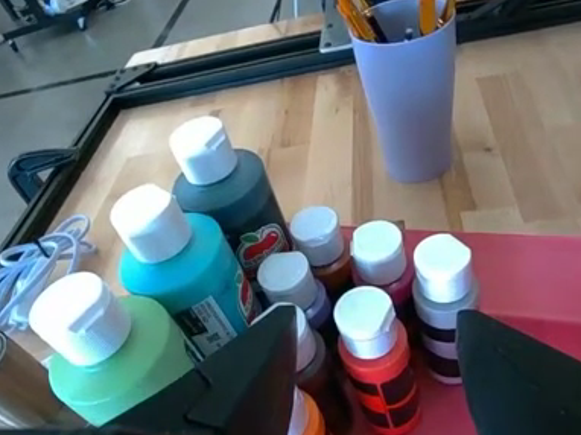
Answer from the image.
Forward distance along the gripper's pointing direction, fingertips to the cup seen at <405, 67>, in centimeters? Approximately 26.8 cm.
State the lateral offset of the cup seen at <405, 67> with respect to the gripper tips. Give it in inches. 1.6 in to the right.
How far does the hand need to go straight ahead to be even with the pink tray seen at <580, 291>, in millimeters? Approximately 164 mm.
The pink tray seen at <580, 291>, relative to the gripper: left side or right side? Right.
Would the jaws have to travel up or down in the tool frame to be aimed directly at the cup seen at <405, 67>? Up.
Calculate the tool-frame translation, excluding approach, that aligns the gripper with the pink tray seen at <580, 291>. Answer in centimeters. 13.4 cm to the right, 7.0 cm down.
